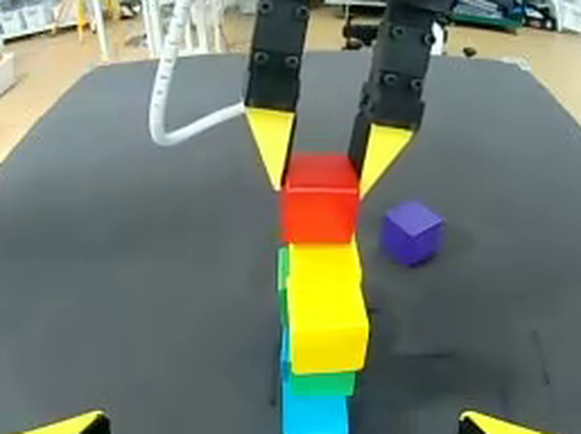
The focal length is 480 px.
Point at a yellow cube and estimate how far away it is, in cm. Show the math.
Position in the image: (324, 308)
Edge pixels: (328, 279), (328, 371)
Size in the image = 371 − 279 = 92 px
True size ≈ 3.8 cm
Depth = focal length × true size / size in the image = 480 × 3.8 / 92 = 19.8 cm
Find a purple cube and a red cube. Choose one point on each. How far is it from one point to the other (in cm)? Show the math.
Purple cube: pixel (410, 224), depth ≈ 32.1 cm
Red cube: pixel (319, 188), depth ≈ 19.7 cm
Offset in the image plane ≈ 6.7 cm
Depth offset = 32.1 − 19.7 = 12.4 cm
Total distance = √(offset in the image plane² + depth offset²) = √(6.7² + 12.4²) = 14.1 cm
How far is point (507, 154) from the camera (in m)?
0.45
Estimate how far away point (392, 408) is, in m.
0.25
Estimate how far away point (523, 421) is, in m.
0.23
